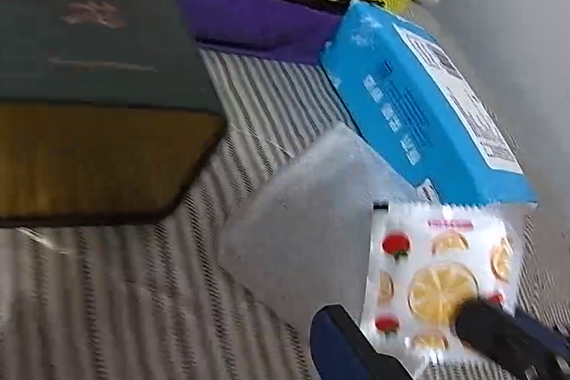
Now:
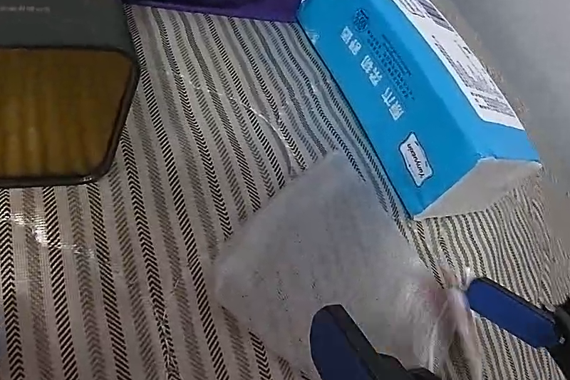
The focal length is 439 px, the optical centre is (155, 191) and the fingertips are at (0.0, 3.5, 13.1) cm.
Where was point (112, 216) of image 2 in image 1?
[176, 254]
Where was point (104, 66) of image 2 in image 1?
[197, 125]
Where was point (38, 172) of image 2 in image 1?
[108, 212]
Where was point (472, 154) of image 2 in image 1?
[480, 199]
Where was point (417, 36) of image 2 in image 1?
[434, 88]
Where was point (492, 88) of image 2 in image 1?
[497, 136]
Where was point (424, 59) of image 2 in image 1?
[440, 110]
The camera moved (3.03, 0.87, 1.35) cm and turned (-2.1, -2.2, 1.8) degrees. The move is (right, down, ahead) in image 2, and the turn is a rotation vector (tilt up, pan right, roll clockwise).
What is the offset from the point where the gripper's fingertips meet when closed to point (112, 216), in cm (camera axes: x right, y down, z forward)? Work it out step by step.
Match in image 1: (176, 254)
Lens distortion: small
With the camera's turn undone = (176, 254) rotated by (2.1, 2.2, -1.8) degrees = (195, 237)
Shift in x = 195 - 112 = 83 px
Pixels from centre = 195 - 155 = 40 px
Depth = (focal length × move right - pixels from centre × move ahead) / shift = (439 × 3.03 - 40 × 1.35) / 83 = (1330.17 - 54) / 83 = 1276.17 / 83 = 15.4 cm
Right of the camera = (x - centre x) × depth / focal length = (112 - 155) × 15.4 / 439 = -1.5 cm
Down from the camera = (y - centre y) × depth / focal length = (216 - 191) × 15.4 / 439 = 0.9 cm
From the fingertips = (right, down, depth) - fingertips = (-1.5, 0.9, 15.4) - (0.0, 3.5, 13.1) = (-1.5, -2.6, 2.3) cm
Between the fingers? no
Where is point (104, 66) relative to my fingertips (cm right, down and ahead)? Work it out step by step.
Match in image 1: (197, 125)
Lens distortion: small
With the camera's turn undone = (197, 125) rotated by (2.1, 2.2, -1.8) degrees = (212, 107)
Shift in x = 212 - 104 = 108 px
Pixels from centre = 212 - 155 = 57 px
Depth = (focal length × move right - pixels from centre × move ahead) / shift = (439 × 3.03 - 57 × 1.35) / 108 = (1330.17 - 76.95) / 108 = 1253.22 / 108 = 11.6 cm
Right of the camera = (x - centre x) × depth / focal length = (104 - 155) × 11.6 / 439 = -1.3 cm
Down from the camera = (y - centre y) × depth / focal length = (66 - 191) × 11.6 / 439 = -3.3 cm
From the fingertips = (right, down, depth) - fingertips = (-1.3, -3.3, 11.6) - (0.0, 3.5, 13.1) = (-1.3, -6.8, -1.5) cm
Between the fingers? no
